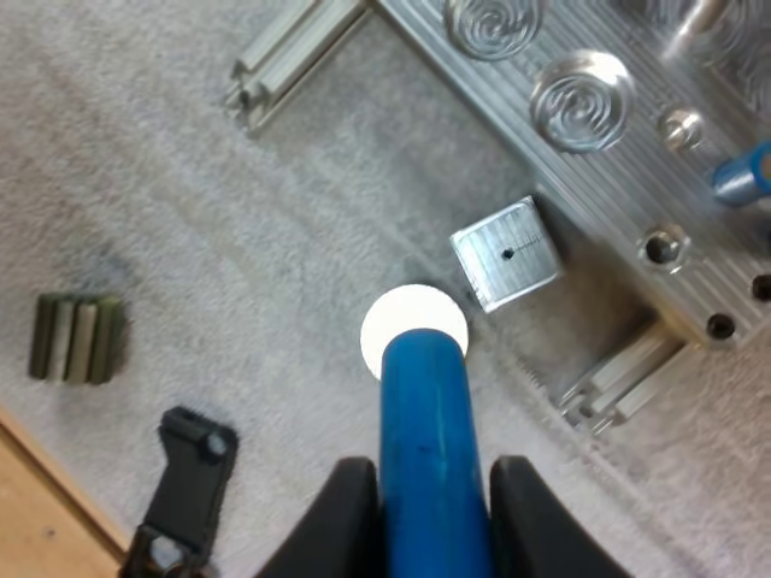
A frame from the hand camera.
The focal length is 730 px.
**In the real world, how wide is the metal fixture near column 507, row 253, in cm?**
Best guess: 4.0 cm.

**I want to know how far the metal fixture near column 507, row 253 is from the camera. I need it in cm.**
It's about 33.1 cm away.

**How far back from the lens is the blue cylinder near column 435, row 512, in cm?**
Maybe 10.0 cm.

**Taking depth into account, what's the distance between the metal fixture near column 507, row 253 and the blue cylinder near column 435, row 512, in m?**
Straight line: 0.241 m.

